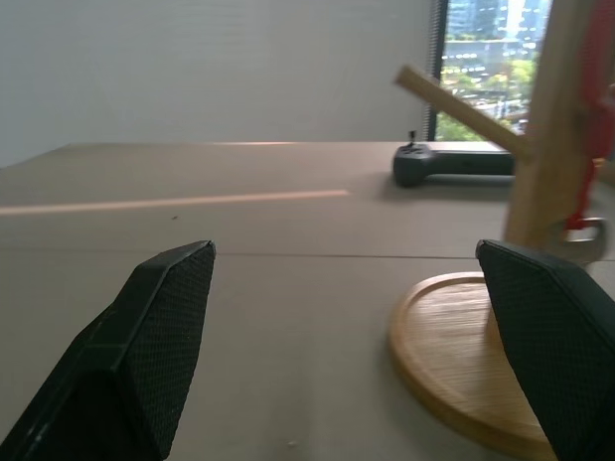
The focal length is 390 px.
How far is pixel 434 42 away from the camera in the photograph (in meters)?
0.81

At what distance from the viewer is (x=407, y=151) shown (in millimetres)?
456

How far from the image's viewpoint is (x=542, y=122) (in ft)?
0.52

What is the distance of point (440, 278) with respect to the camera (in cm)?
26.0

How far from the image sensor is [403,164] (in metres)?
0.43

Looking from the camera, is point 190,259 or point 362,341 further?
point 362,341

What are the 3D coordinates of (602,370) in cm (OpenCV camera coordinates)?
(4.5, 2.1, 5.9)

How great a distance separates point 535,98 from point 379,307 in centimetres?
14.8

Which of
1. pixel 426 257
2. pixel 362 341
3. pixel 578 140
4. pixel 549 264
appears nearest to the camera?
pixel 549 264

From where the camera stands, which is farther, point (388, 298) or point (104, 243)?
point (104, 243)

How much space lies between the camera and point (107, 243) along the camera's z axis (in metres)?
0.36

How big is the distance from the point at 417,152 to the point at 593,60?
12.27 inches

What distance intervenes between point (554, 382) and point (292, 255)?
263 mm

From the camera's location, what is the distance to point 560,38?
0.14 metres

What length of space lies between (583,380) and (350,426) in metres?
0.13

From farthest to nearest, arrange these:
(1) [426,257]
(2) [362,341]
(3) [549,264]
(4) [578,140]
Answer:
(1) [426,257], (2) [362,341], (4) [578,140], (3) [549,264]

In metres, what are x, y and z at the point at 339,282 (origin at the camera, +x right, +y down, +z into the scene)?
(0.023, 0.038, 0.284)

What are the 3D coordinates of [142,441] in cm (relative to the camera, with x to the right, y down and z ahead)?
(-2.7, 3.5, 6.5)

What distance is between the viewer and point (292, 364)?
0.21 meters

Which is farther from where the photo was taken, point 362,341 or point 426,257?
point 426,257

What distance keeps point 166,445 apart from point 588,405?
0.07 metres

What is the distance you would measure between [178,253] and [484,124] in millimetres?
137

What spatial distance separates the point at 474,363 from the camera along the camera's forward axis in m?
0.19
